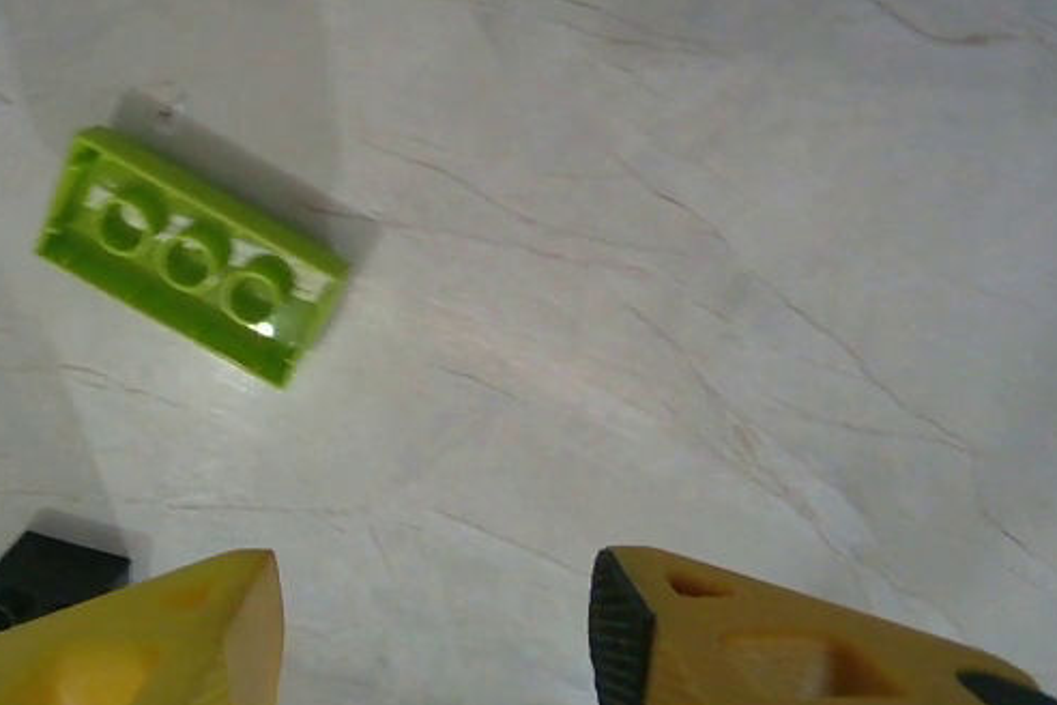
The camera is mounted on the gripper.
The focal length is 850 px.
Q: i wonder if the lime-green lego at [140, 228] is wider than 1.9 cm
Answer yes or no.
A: Yes.
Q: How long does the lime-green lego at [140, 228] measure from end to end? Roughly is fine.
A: 6 cm.
